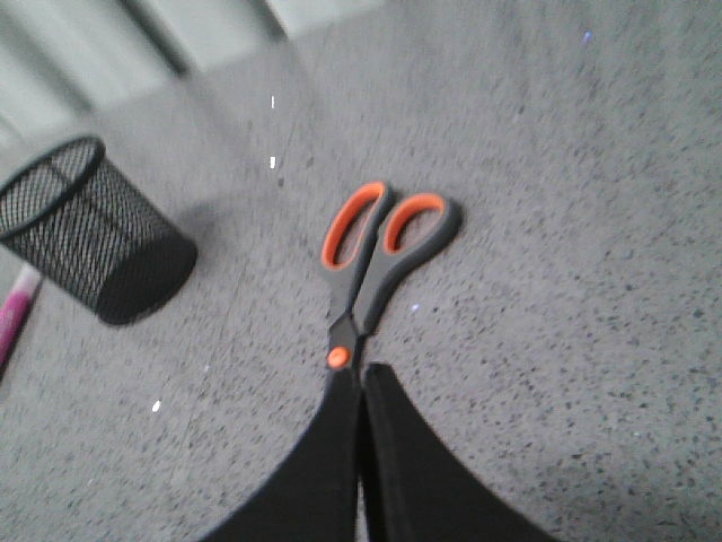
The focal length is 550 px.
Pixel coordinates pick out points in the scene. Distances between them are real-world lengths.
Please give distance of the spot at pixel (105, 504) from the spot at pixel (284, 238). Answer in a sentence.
The real-world distance between the spot at pixel (105, 504) and the spot at pixel (284, 238) is approximately 17.5 cm.
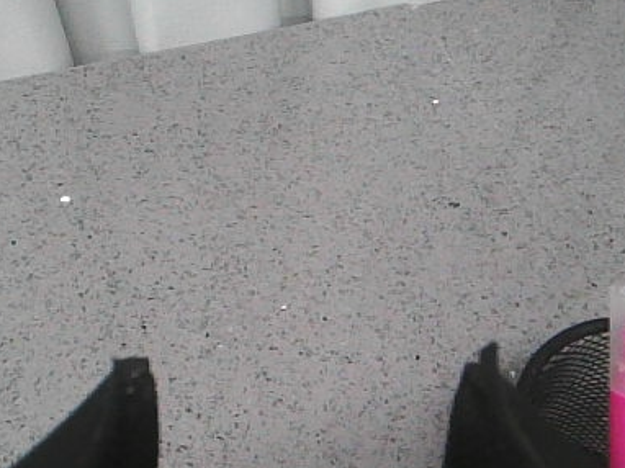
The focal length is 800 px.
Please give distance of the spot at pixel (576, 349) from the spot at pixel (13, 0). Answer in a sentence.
The real-world distance between the spot at pixel (576, 349) and the spot at pixel (13, 0) is approximately 32.9 cm.
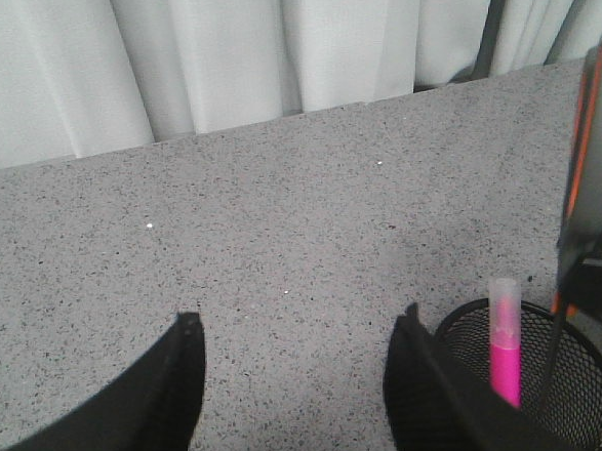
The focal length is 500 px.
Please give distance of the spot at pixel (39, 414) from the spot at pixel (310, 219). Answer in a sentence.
The real-world distance between the spot at pixel (39, 414) and the spot at pixel (310, 219) is approximately 23.4 cm.
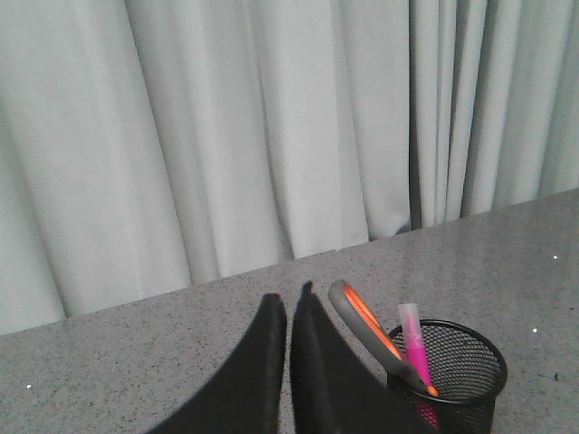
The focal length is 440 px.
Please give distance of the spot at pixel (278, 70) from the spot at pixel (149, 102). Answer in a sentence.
The real-world distance between the spot at pixel (278, 70) and the spot at pixel (149, 102) is approximately 16.1 cm.
